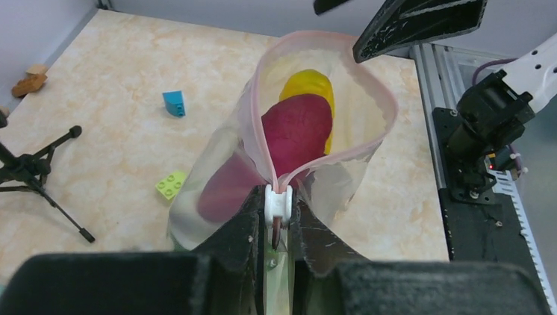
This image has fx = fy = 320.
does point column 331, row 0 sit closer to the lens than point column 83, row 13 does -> Yes
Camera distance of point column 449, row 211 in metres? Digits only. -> 0.490
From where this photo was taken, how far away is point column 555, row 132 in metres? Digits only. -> 0.611
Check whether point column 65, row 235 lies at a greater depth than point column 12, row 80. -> No
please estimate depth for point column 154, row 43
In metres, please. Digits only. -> 0.655
